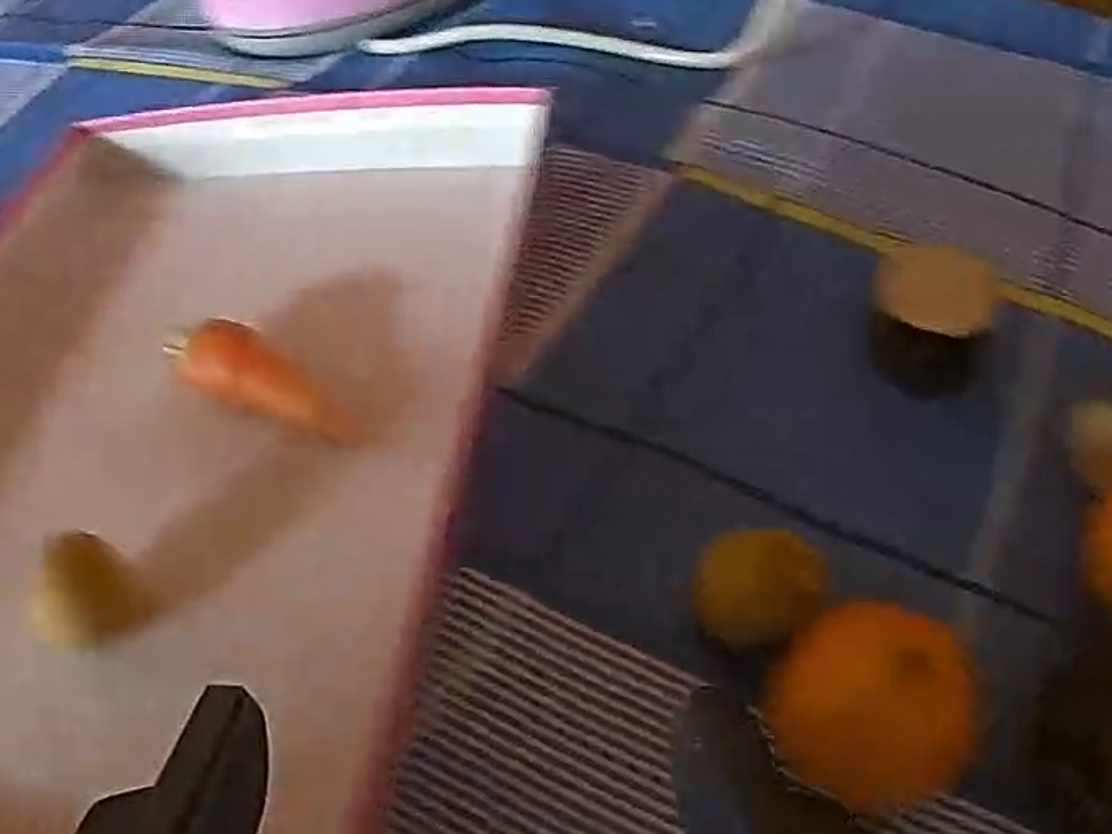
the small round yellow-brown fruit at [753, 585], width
2.8 centimeters
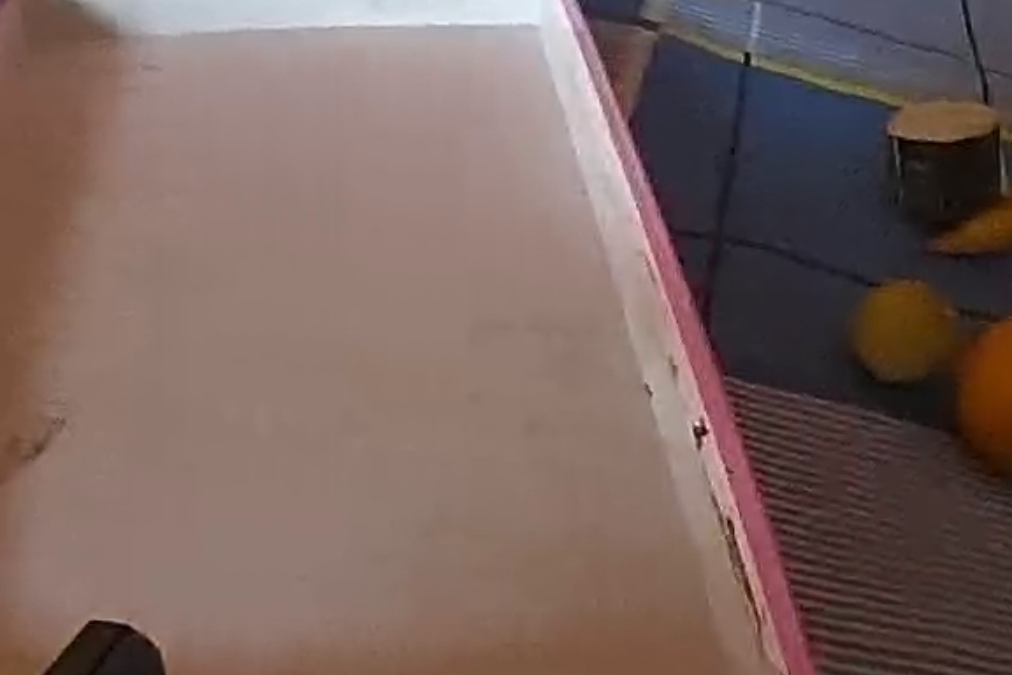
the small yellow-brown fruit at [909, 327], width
2.6 centimeters
